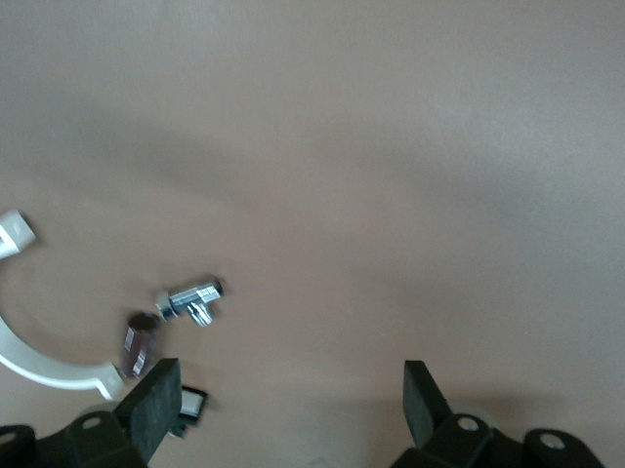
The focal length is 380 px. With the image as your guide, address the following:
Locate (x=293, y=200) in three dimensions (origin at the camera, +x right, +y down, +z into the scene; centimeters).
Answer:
(-1.9, -3.3, 32.7)

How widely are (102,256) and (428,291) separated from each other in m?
0.307

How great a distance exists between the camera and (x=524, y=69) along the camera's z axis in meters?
0.287

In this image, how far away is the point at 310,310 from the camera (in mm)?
370

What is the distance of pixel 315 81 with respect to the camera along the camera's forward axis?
29.0cm

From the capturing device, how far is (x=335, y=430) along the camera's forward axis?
0.434m

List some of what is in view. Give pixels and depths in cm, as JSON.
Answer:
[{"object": "small metal fitting", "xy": [191, 297], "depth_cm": 34.6}]

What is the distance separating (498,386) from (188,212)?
37.0 cm

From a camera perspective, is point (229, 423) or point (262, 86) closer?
point (262, 86)

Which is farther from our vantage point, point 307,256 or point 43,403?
point 43,403

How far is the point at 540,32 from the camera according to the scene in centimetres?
27.7

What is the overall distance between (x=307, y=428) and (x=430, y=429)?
357 millimetres

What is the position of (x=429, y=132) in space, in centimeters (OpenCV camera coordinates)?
(9.2, -8.6, 30.5)

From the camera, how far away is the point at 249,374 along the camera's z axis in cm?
40.1

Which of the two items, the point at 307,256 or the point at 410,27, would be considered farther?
the point at 307,256

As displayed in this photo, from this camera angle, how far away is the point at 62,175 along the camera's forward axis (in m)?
0.318

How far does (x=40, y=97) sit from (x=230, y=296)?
0.739 feet

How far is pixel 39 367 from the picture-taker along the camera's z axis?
380 millimetres
